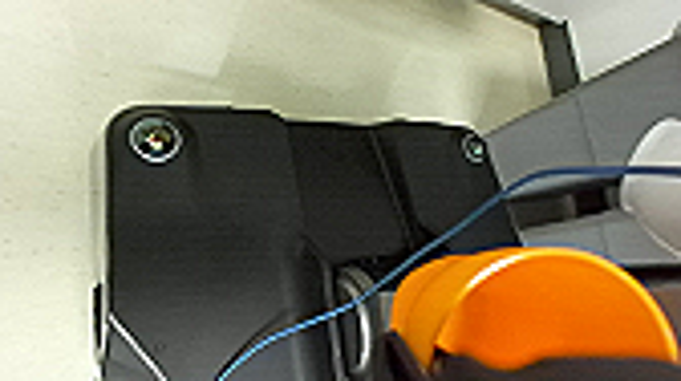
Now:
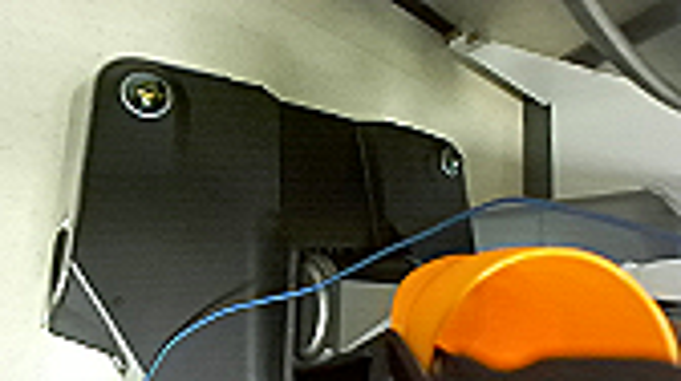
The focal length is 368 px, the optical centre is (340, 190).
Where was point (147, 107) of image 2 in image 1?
[158, 151]
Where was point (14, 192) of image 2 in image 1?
[53, 254]
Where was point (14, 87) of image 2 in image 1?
[38, 155]
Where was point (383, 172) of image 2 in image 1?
[403, 172]
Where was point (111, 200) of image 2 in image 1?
[138, 248]
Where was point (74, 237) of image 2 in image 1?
[109, 290]
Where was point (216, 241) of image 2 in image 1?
[247, 271]
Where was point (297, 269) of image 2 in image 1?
[333, 287]
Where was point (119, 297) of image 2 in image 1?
[160, 343]
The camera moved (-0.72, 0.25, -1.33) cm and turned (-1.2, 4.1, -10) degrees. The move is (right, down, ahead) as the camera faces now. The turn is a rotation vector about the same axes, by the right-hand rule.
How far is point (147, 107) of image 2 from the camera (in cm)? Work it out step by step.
Match in image 1: (158, 151)
Lens distortion: small
Without the rotation = (158, 151) rotated by (1.2, -4.1, 10) degrees = (134, 107)
Shift in x = 134 − 147 = -13 px
Pixels from centre = 134 − 340 = -206 px
Depth = (focal length × move right − pixels from centre × move ahead) ÷ shift = (368 × (-0.72) − (-206) × (-1.33)) ÷ (-13) = (-264.96 − 273.98) ÷ (-13) = -538.94 ÷ (-13) = 41.5 cm
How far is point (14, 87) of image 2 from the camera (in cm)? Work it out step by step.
Match in image 1: (38, 155)
Lens distortion: small
Without the rotation = (38, 155) rotated by (1.2, -4.1, 10) degrees = (2, 87)
Shift in x = 2 − 14 = -12 px
Pixels from centre = 2 − 340 = -338 px
Depth = (focal length × move right − pixels from centre × move ahead) ÷ shift = (368 × (-0.72) − (-338) × (-1.33)) ÷ (-12) = (-264.96 − 449.54) ÷ (-12) = -714.5 ÷ (-12) = 59.5 cm
